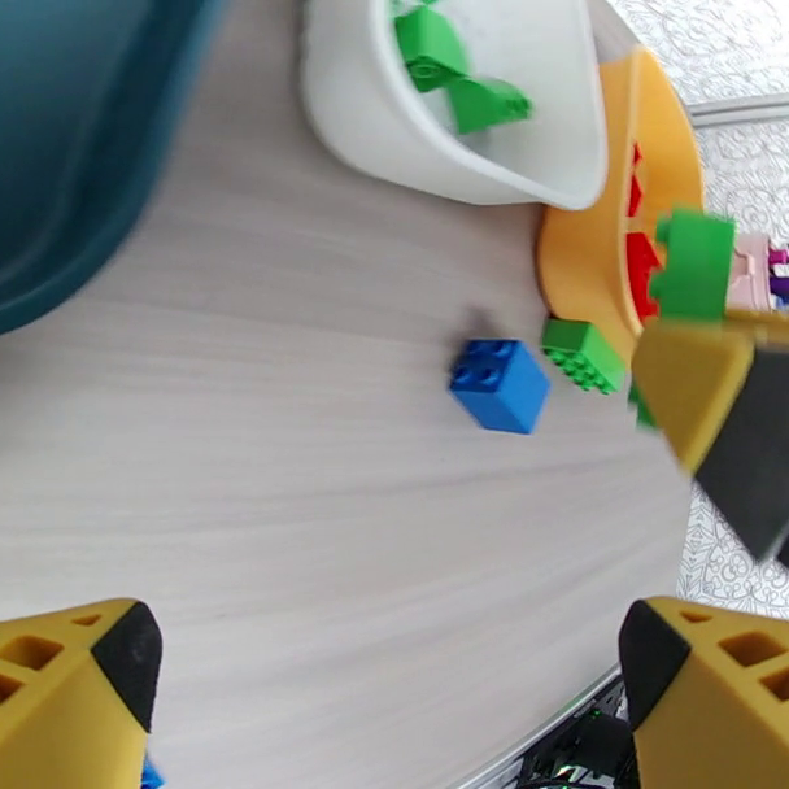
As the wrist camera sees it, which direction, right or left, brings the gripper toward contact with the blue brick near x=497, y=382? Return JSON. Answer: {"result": "right"}
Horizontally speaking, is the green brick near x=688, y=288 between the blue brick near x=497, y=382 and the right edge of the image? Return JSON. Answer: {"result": "yes"}
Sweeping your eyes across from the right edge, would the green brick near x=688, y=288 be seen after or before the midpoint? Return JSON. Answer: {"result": "before"}
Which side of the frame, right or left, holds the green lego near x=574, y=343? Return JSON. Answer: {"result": "right"}
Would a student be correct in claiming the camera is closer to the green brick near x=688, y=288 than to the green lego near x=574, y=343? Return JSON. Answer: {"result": "yes"}
